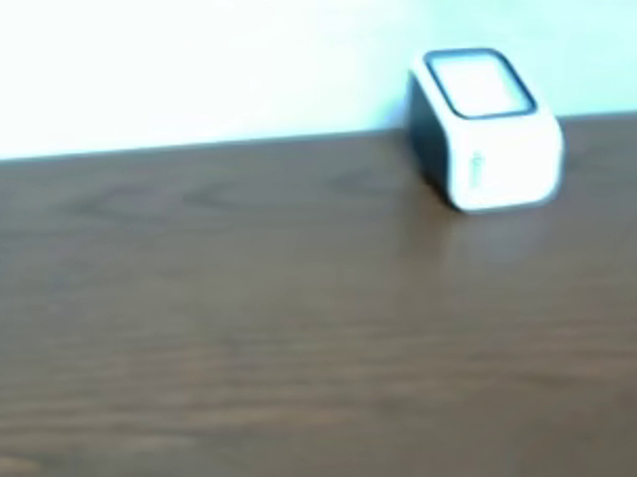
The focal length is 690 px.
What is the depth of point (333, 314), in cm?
41.1
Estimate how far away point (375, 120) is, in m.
0.646
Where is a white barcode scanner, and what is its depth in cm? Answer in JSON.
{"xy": [488, 143], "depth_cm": 48.2}
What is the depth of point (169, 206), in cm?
51.9
